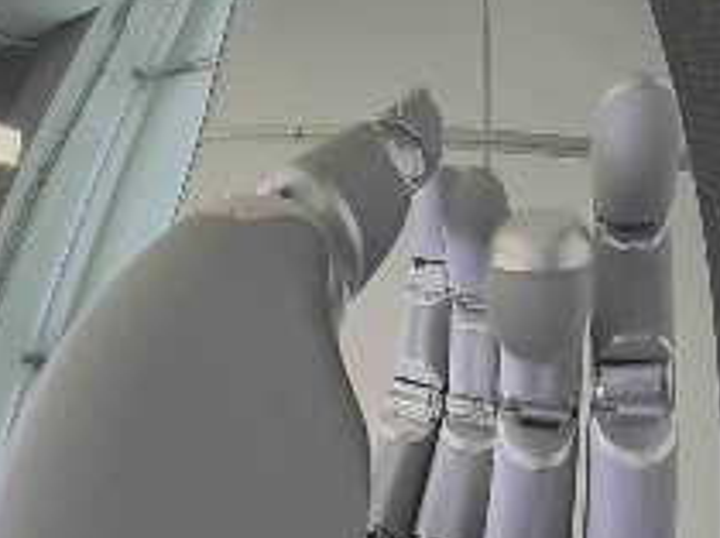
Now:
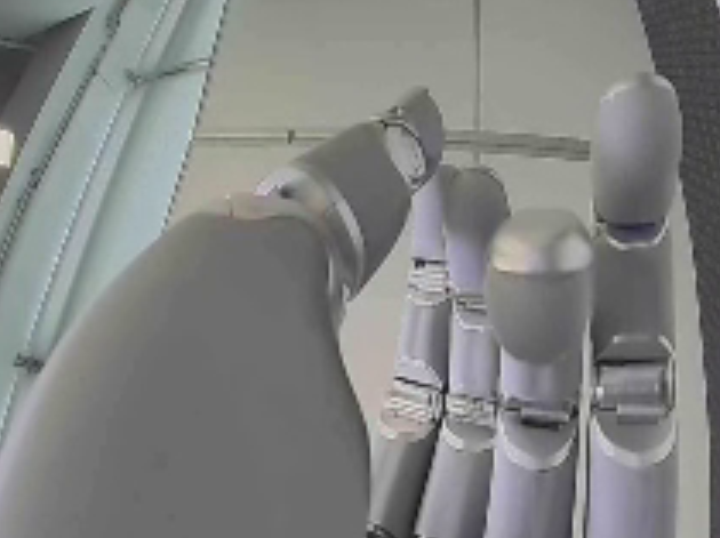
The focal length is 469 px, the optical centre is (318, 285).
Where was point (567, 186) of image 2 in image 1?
[572, 185]
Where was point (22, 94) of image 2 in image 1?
[29, 92]
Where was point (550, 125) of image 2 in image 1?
[559, 123]
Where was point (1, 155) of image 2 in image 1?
[9, 154]
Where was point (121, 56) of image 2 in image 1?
[128, 55]
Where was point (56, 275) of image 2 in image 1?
[64, 274]
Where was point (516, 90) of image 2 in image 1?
[525, 89]
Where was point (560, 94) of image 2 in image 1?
[569, 92]
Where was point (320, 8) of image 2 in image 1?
[328, 6]
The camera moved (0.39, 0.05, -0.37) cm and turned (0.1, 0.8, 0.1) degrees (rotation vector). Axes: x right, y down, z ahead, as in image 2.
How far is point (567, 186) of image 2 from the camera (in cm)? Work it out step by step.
Match in image 1: (572, 185)
Lens distortion: too large to triangulate
Estimated depth ≈ 110.7 cm
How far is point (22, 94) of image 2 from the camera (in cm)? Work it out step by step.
Match in image 1: (29, 92)
Lens distortion: too large to triangulate
Estimated depth ≈ 158.0 cm
